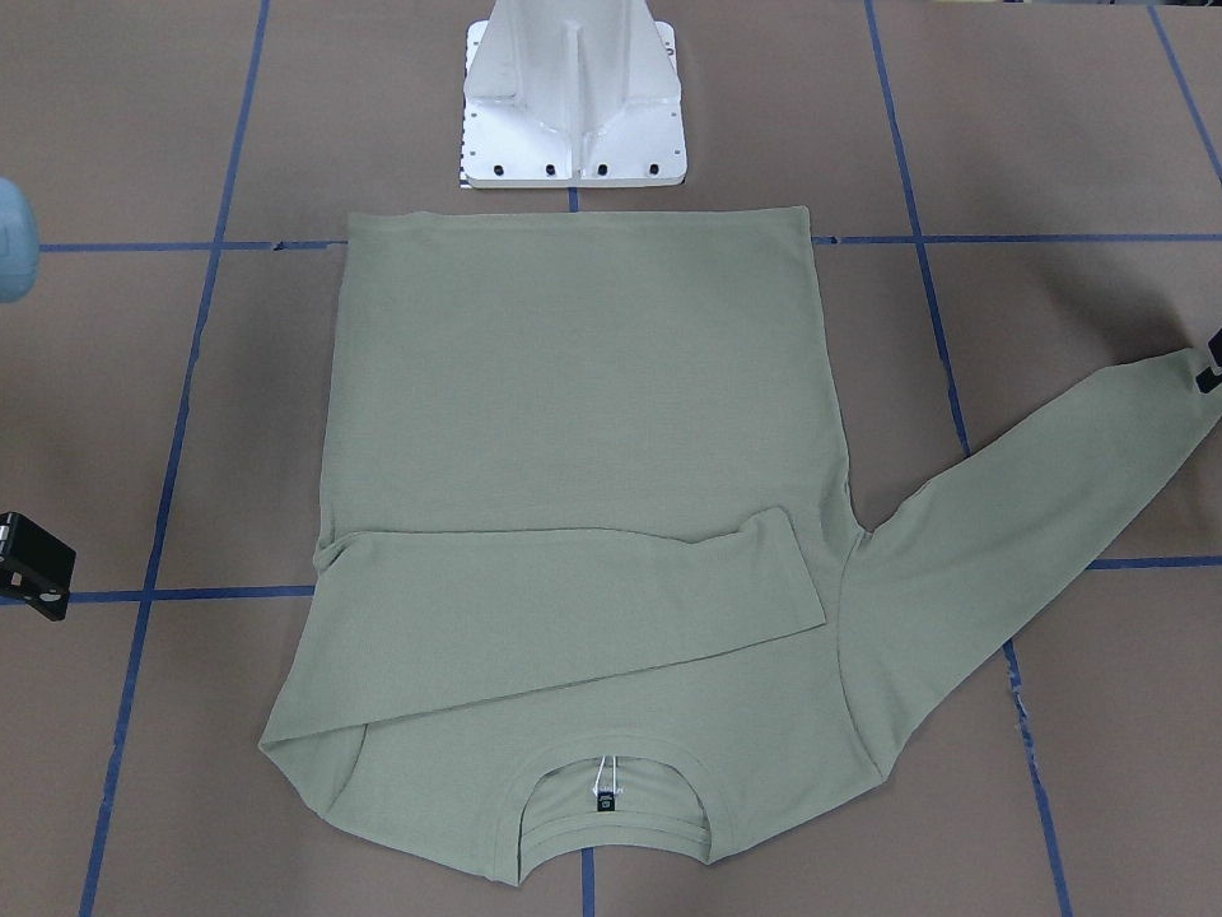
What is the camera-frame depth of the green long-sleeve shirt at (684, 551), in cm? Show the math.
True size ≈ 69.4 cm
Edge pixels: (329, 492), (1038, 610)
Size in the image = sqrt((1038 - 329)^2 + (610 - 492)^2) = 719 px
Focal length ≈ 880 px
Depth = focal length * true size / size in the image = 880 * 69.4 / 719 = 84.9 cm
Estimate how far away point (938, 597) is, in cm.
84.2
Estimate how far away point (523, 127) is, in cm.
104.8
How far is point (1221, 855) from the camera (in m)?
0.76
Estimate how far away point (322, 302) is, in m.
0.95
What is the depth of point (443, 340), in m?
0.94
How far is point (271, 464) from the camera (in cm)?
87.5
